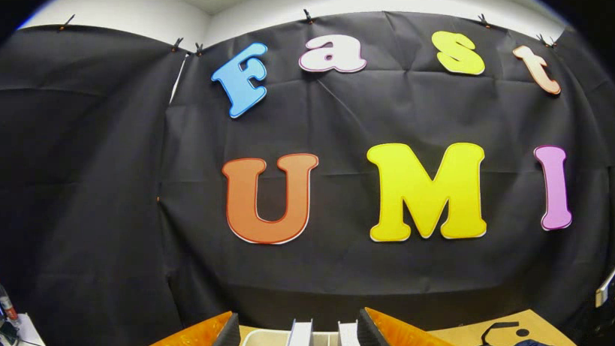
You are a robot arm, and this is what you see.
Along the optical axis, the point at (236,156) lies beyond the point at (343,314) by 17.9 cm.
The point at (302,200) lies at roughly 64.6 cm from the camera.
For the point at (243,260) versus the point at (432,307), closer to the camera is the point at (432,307).
In camera coordinates, the point at (231,215) has a depth of 69.1 cm.
